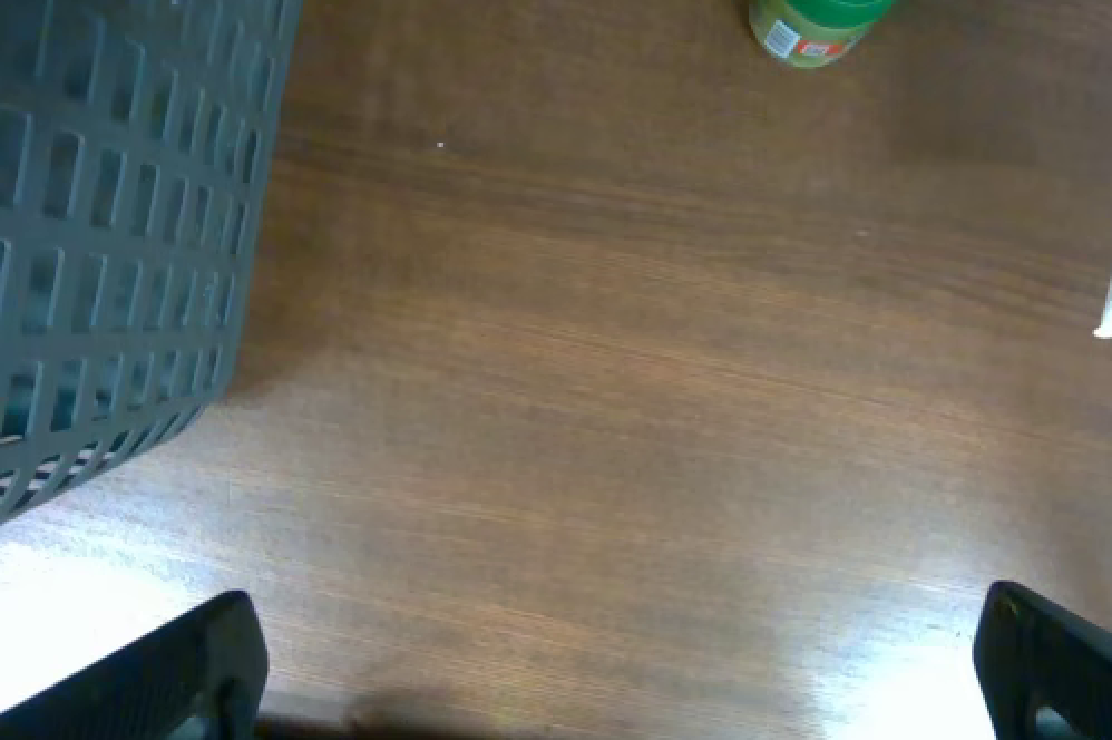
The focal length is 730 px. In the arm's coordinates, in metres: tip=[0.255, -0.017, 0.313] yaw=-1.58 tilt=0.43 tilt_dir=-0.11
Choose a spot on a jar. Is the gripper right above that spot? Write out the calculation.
Jar: pixel (825, 10)
Where the gripper would land: (601, 415)
Error right in the image: about 0.106 m
Error up in the image: about 0.202 m
Image right, in the arm's axes = (cos(yaw), sin(yaw)) = (cos(-1.58), sin(-1.58)) = (-0.009, -1.000)
Image up, in the arm's axes = (-sin(yaw), cos(yaw)) = (1.000, -0.009)
Move = error right * image right + error up * image up = 0.106 * (-0.009, -1.000) + 0.202 * (1.000, -0.009) = (0.201, -0.108) m
Goal = tip + move = (0.255, -0.017) + (0.201, -0.108) = (0.456, -0.125) m
Length of the move = sqrt(0.201^2 + (-0.108)^2) = 0.228 m
Lined up (within 0.02 m)? 0.228 >= 0.02, so no
